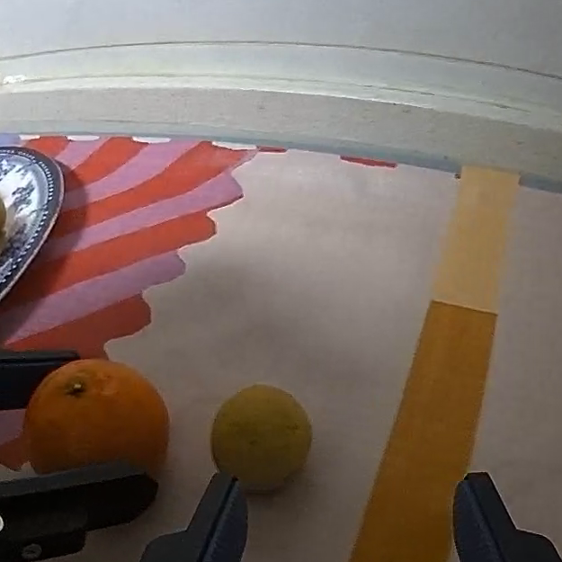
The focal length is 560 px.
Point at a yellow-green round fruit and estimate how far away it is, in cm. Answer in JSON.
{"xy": [261, 435], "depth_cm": 13.8}
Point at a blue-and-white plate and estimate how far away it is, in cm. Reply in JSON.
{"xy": [32, 231], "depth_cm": 21.5}
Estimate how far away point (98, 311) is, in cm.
19.8
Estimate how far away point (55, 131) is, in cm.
28.8
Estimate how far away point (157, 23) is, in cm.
24.0
